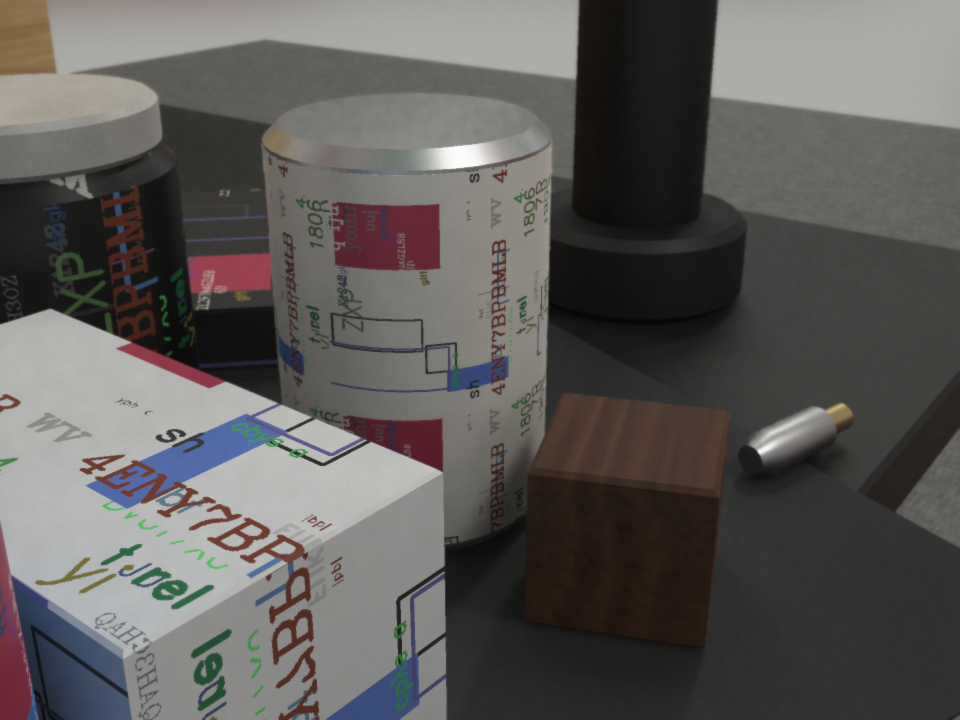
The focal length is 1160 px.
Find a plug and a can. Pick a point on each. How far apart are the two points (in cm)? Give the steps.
Plug: pixel (793, 439), depth ~ 34.7 cm
Can: pixel (417, 285), depth ~ 27.7 cm
Offset across the image ~ 11.6 cm
Depth offset = 34.7 - 27.7 = 7.0 cm
Distance = sqrt(offset across the image**2 + depth offset**2) = sqrt(11.6**2 + 7.0**2) = 13.5 cm
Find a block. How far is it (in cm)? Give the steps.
Location: (625, 518)
Edge pixels: (609, 633), (634, 400)
Size in the image = sqrt((634 - 609)**2 + (633 - 400)**2) = 234 px
Actual size ~ 5.8 cm
Depth = focal length * actual size / size in the image = 1160 * 5.8 / 234 = 28.8 cm
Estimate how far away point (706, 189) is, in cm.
361.1
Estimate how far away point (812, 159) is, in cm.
395.4
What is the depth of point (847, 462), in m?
0.361
